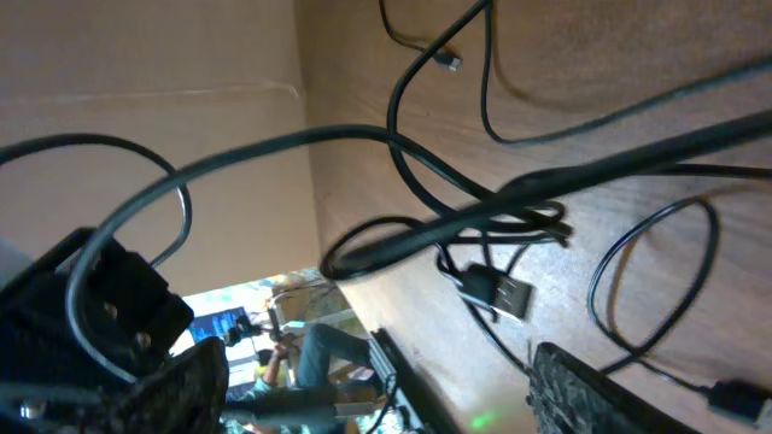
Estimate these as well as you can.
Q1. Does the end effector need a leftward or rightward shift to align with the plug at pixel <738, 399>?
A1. Right.

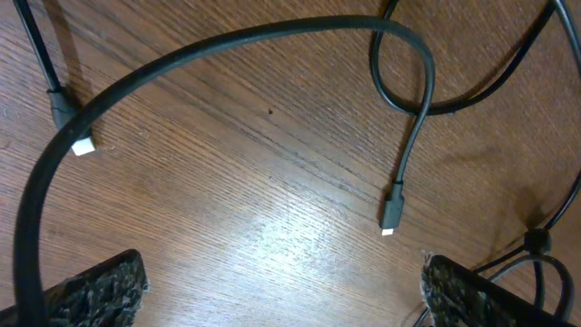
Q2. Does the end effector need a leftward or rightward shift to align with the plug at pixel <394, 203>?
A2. Right.

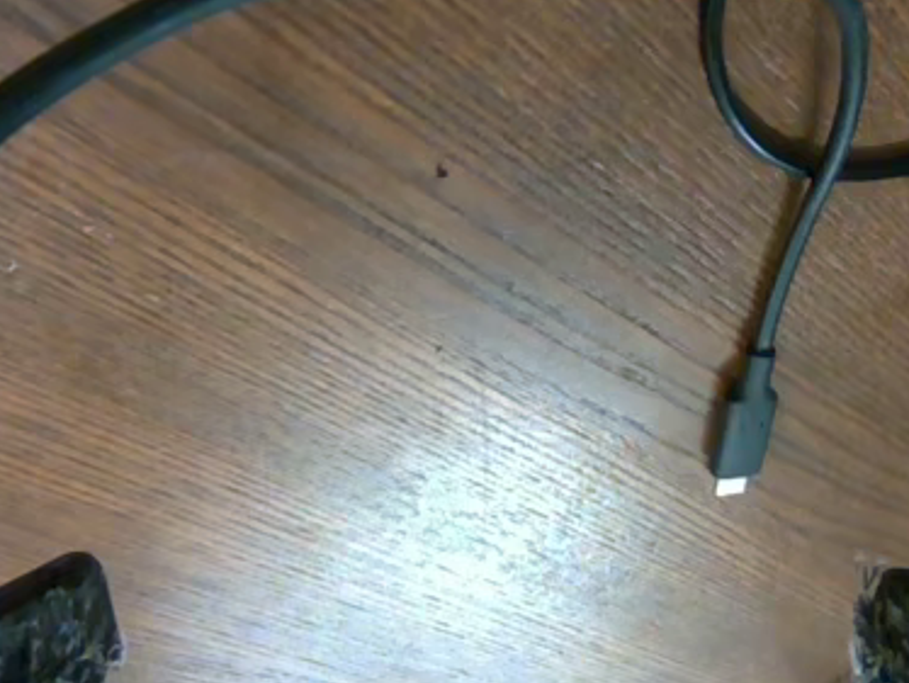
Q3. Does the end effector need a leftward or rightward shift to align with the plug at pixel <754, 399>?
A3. Right.

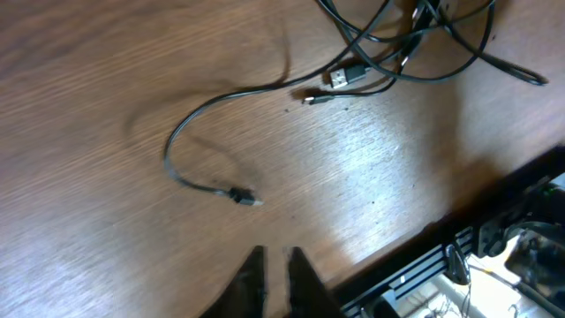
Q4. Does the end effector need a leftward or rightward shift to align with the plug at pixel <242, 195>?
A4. Left.

